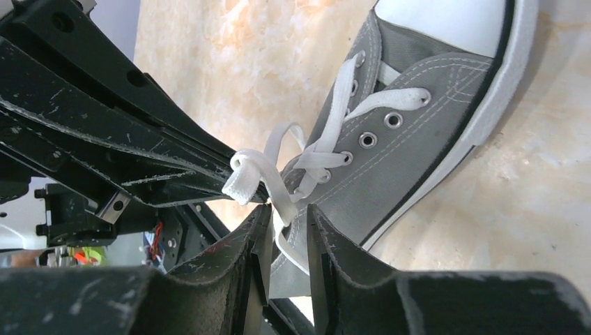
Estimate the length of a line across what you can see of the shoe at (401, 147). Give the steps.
Real span ≈ 7.9 cm
Edge pixels: (334, 83), (438, 182)
Span in the image = sqrt((438 - 334)^2 + (182 - 83)^2) = 144 px
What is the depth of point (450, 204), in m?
0.177
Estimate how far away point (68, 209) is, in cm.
37.3
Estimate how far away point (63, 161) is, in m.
0.151
